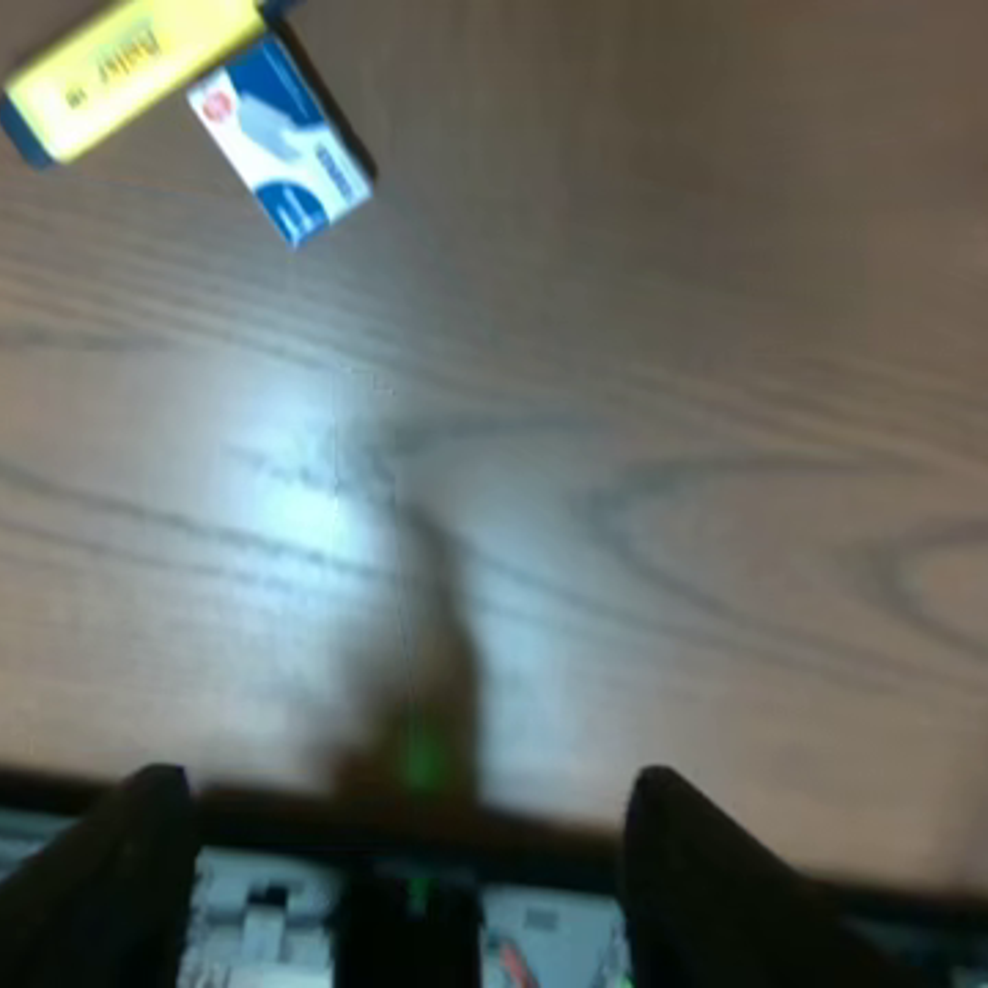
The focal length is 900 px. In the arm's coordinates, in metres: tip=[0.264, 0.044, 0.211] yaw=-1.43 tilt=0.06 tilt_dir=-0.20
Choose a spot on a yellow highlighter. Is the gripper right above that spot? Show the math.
Yellow highlighter: at (86, 69)
Spot straight below the gripper: (388, 336)
Offset right in the picture ≈ -0.088 m
Offset up in the picture ≈ 0.080 m
Picture right, in the arm's axes = (cos(yaw), sin(yaw)) = (cos(-1.43), sin(-1.43)) = (0.140, -0.990)
Picture up, in the arm's axes = (-sin(yaw), cos(yaw)) = (0.990, 0.140)
Move = offset right * picture right + offset up * picture up = -0.088 * (0.140, -0.990) + 0.080 * (0.990, 0.140) = (0.067, 0.098) m
Target = tip + move = (0.264, 0.044) + (0.067, 0.098) = (0.331, 0.142) m
Length of the move = sqrt(0.067^2 + 0.098^2) = 0.119 m
Lined up (within 0.02 m)? 0.119 >= 0.02, so no
